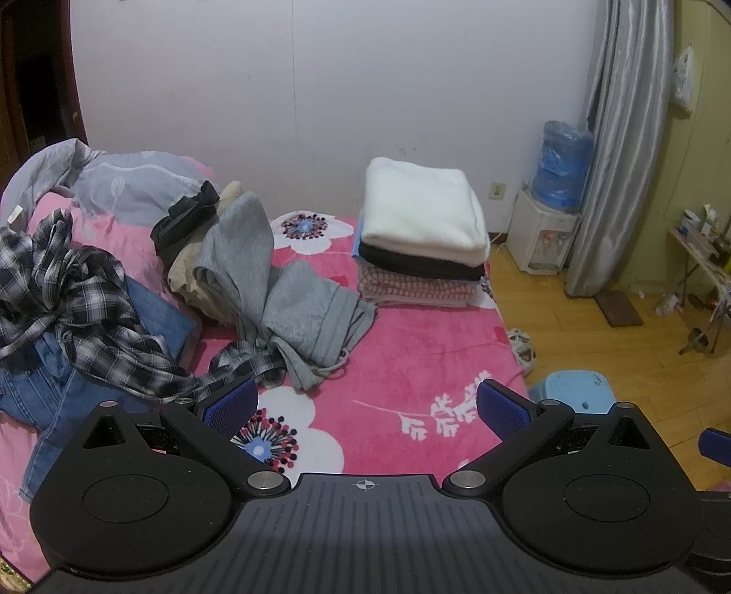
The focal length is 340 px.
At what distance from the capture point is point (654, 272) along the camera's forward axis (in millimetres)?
1409

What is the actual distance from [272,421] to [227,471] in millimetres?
483

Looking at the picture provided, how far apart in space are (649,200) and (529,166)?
0.654 metres

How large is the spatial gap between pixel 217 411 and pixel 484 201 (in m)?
1.764

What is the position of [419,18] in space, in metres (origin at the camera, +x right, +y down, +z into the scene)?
(0.216, -1.147, 1.034)

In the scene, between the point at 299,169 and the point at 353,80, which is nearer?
the point at 353,80

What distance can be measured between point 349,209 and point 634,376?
5.204 ft

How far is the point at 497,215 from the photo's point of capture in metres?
1.698

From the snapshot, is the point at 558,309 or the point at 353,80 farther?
the point at 558,309

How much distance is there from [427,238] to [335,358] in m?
0.252

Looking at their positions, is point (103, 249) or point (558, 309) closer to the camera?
point (103, 249)

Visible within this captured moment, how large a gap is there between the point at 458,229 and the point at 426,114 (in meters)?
1.047

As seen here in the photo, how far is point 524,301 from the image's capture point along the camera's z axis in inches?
58.17

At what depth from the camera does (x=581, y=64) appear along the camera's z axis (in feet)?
3.433

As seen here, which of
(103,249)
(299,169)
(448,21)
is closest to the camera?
(103,249)

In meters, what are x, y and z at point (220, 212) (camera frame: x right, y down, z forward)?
(-0.258, -0.154, 0.552)

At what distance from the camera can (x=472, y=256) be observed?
577 mm

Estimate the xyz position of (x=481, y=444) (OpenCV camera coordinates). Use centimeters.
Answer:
(17.7, 22.3, 47.0)

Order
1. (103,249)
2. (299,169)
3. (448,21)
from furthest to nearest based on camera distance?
(299,169) > (448,21) > (103,249)

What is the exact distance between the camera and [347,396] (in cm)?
54.2

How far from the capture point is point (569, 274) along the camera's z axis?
148.1 cm

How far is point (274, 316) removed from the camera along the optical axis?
1.821ft

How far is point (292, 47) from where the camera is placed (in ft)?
3.689
